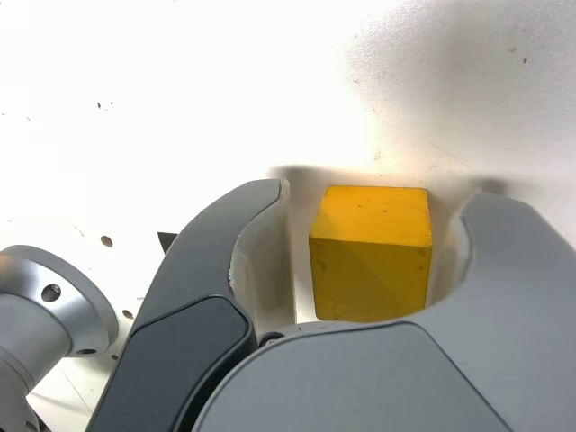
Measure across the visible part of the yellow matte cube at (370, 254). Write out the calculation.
Physical size ~ 3.8 cm
Opposite edges: (310, 254), (430, 254)
Size in pixels = 430 - 310 = 120 px
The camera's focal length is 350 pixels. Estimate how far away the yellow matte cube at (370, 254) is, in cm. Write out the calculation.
Depth = focal length * physical size / size in pixels = 350 * 3.8 / 120 = 11.1 cm
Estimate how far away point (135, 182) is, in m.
0.185
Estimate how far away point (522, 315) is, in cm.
6.1
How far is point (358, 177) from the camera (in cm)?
14.8
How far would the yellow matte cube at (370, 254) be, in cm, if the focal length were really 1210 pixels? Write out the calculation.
Depth = focal length * physical size / size in pixels = 1210 * 3.8 / 120 = 38.3 cm
